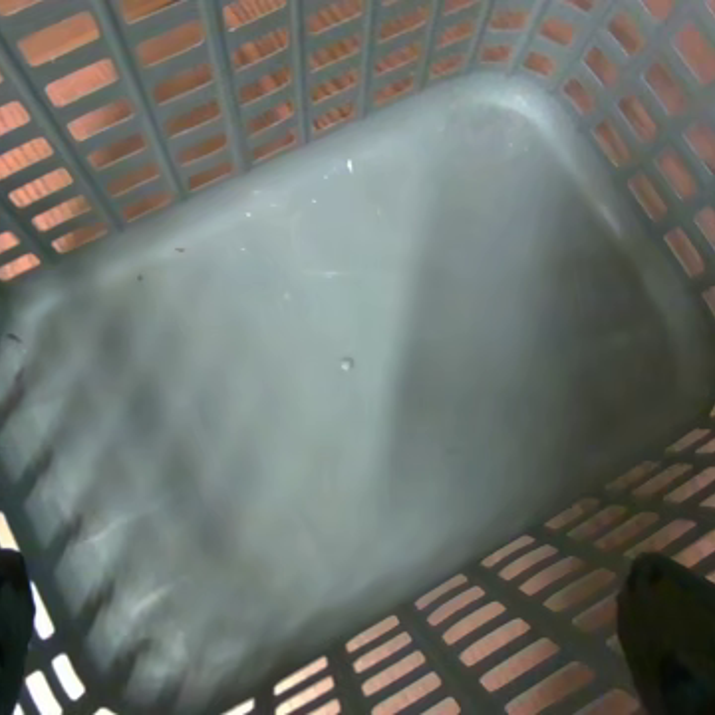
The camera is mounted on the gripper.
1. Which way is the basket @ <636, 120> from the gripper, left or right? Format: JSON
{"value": "right"}
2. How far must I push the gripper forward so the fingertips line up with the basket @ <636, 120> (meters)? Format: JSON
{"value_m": 0.270}
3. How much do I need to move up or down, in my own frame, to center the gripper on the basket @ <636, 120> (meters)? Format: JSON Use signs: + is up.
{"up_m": 0.038}
